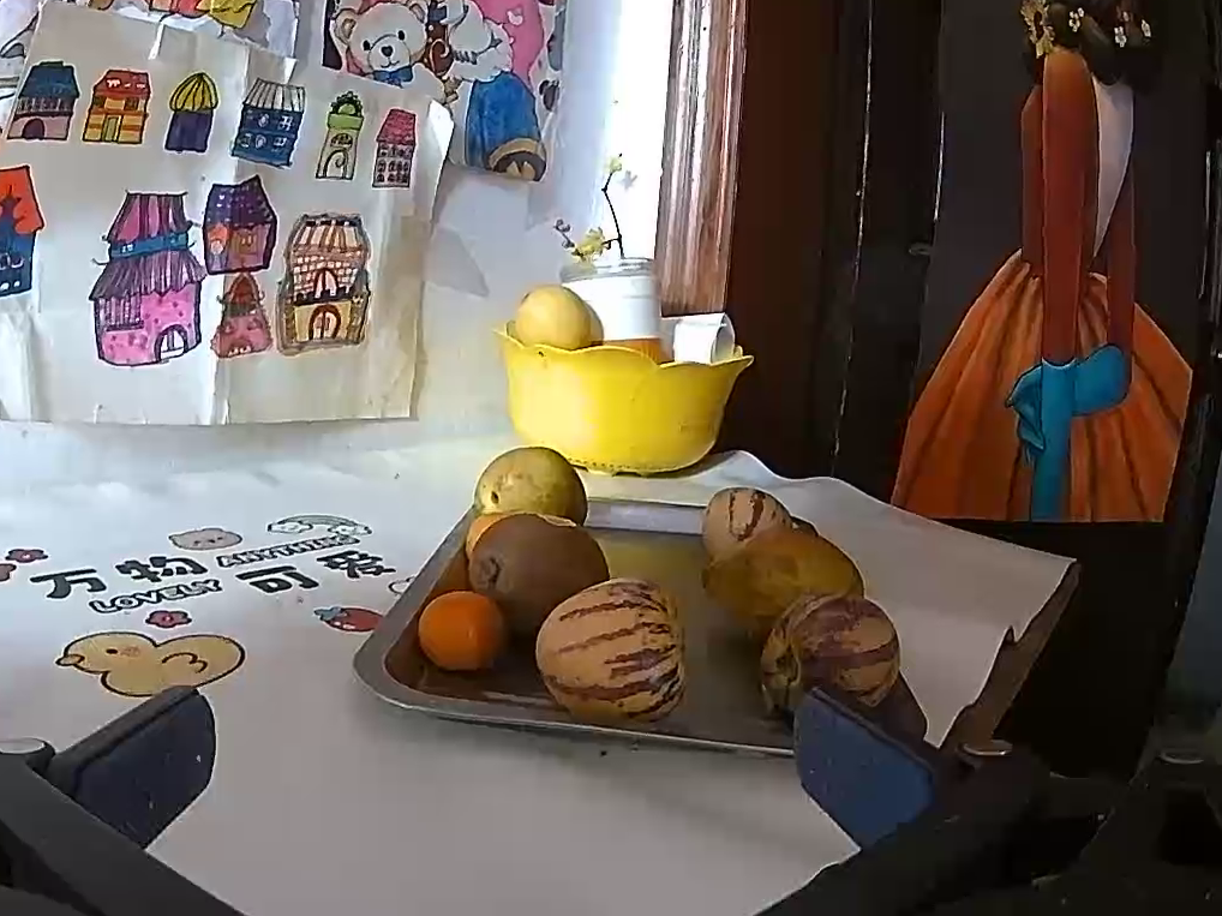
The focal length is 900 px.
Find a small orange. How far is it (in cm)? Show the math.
Position in the image: (461, 630)
Endpoints: (418, 638), (507, 625)
Apparent size = √((507 − 418)² + (638 − 625)²) = 90 px
True size ≈ 3.4 cm
Distance from the camera = focal length × true size / apparent size = 900 × 3.4 / 90 = 34.0 cm
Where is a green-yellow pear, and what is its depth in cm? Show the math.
Position in the image: (528, 486)
Endpoints: (478, 479), (585, 489)
Apparent size = √((585 − 478)² + (489 − 479)²) = 107 px
True size ≈ 6.1 cm
Distance from the camera = focal length × true size / apparent size = 900 × 6.1 / 107 = 51.3 cm
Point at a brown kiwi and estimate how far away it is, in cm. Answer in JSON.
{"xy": [537, 570], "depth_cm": 36.2}
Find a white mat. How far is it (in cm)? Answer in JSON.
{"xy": [277, 778], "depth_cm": 25.5}
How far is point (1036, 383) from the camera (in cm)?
101.0
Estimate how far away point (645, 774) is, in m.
0.274
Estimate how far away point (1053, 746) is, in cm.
119.5
